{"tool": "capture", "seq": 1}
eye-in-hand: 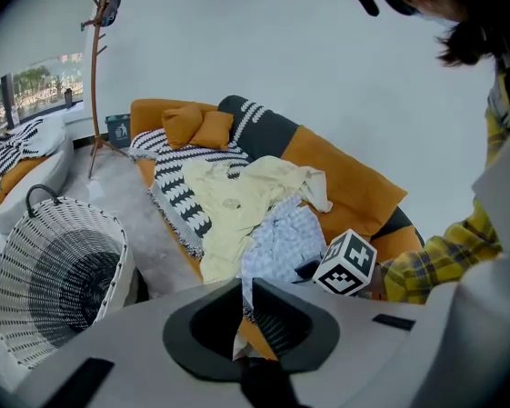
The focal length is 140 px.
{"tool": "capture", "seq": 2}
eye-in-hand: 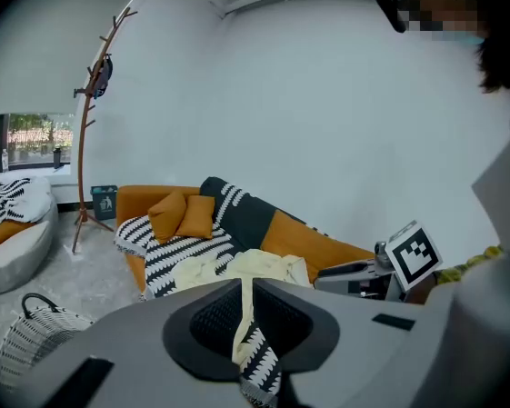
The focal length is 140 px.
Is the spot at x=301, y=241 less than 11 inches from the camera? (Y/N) N
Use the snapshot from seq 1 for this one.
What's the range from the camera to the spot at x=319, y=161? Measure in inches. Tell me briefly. The spot at x=319, y=161 sits 19.7 inches from the camera.
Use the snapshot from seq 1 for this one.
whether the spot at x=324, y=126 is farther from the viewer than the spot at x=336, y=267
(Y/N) Y
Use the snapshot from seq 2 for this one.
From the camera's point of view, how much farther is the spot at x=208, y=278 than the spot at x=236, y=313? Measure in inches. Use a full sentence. Relative to the spot at x=236, y=313, the spot at x=208, y=278 is further back by 14.3 inches.
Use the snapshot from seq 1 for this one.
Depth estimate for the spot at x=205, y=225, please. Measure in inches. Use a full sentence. The spot at x=205, y=225 has a depth from the camera of 13.8 inches.
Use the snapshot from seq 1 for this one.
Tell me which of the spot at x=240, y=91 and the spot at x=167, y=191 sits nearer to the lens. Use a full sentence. Between the spot at x=240, y=91 and the spot at x=167, y=191, the one closer to the camera is the spot at x=167, y=191.
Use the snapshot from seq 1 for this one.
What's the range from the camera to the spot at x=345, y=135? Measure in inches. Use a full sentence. The picture puts the spot at x=345, y=135 at a depth of 22.2 inches.
